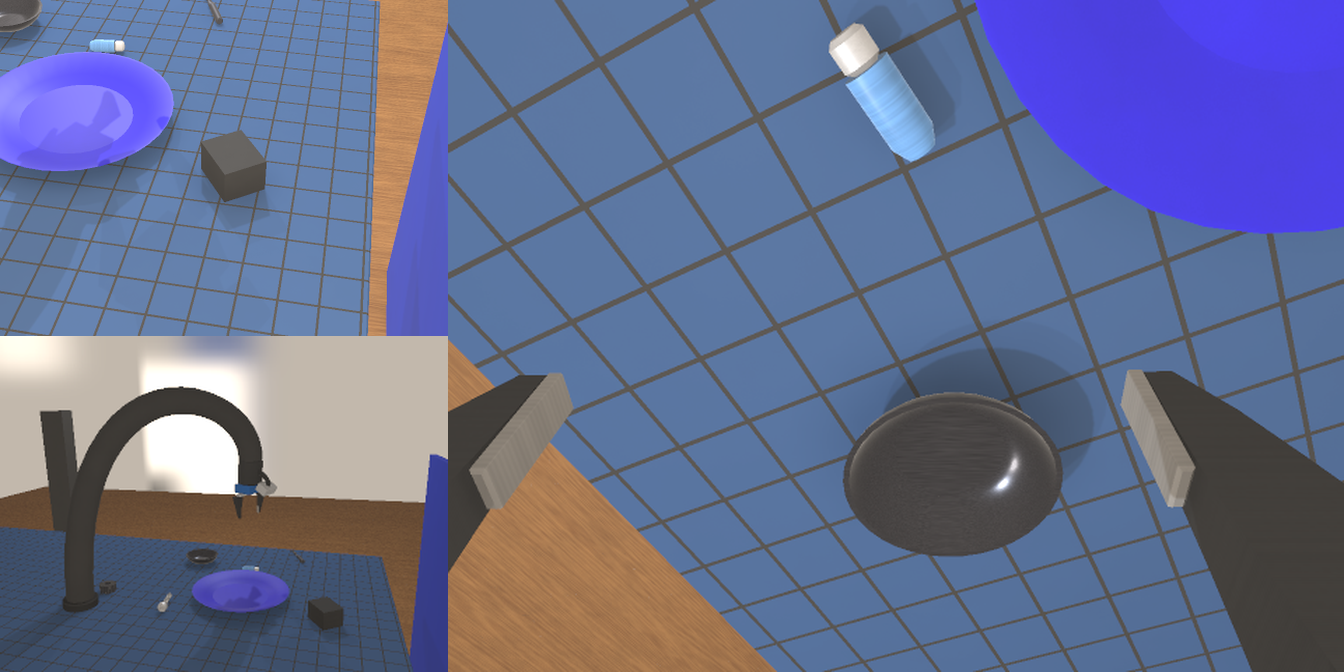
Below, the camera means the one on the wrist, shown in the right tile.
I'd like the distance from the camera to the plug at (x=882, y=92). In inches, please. 9.2in.
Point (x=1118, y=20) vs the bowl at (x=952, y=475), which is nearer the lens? Point (x=1118, y=20).
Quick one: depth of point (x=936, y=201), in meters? 0.274m.
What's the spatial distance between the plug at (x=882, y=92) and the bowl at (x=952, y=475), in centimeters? 20.1cm.
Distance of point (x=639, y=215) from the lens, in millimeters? 279mm.
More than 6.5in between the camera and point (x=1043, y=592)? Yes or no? Yes.
